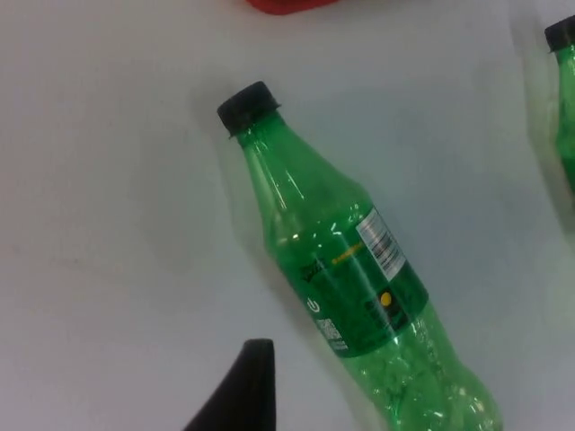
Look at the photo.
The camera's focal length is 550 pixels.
* **depth order the surface at (417, 363) vs the surface at (476, 56) - farther:** surface at (476, 56)
* **the surface at (340, 202)-the surface at (535, 239) closer to camera:** surface at (340, 202)
* **depth at the surface at (474, 277) (meters):** 0.363
* **the surface at (69, 137) range from camera (meters):** 0.286
* **straight-line distance the surface at (340, 202) to the surface at (69, 137) (meters):** 0.143
* **the surface at (269, 118) distance from viewpoint (meters):** 0.281
* **distance between the surface at (476, 56) and the surface at (417, 363) (meters):** 0.210
* **real distance the surface at (269, 118) to the surface at (535, 239) (meters):** 0.214
